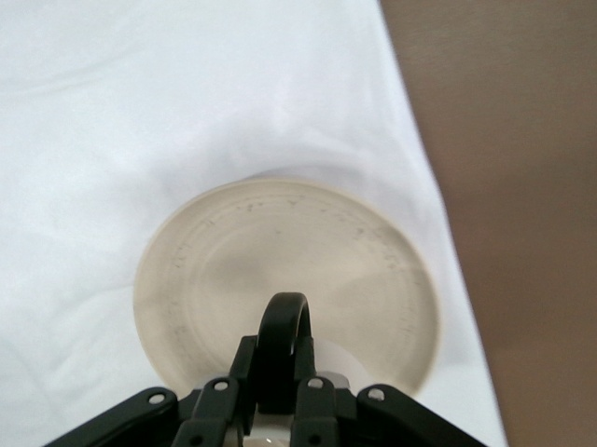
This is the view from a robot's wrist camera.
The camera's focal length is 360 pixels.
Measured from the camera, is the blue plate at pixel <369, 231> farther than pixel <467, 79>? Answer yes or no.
There isn't a blue plate in this view.
What's the z-distance of the cloth at pixel <140, 112> from the camera? Reply in plain English.
From the viewpoint of this photo, the cloth at pixel <140, 112> is 25.3 centimetres away.
Estimate how far from the lens the gray plate at pixel <271, 262> is. Reply in plain English.
The gray plate at pixel <271, 262> sits 27.1 centimetres from the camera.
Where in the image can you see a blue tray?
There isn't a blue tray in this view.
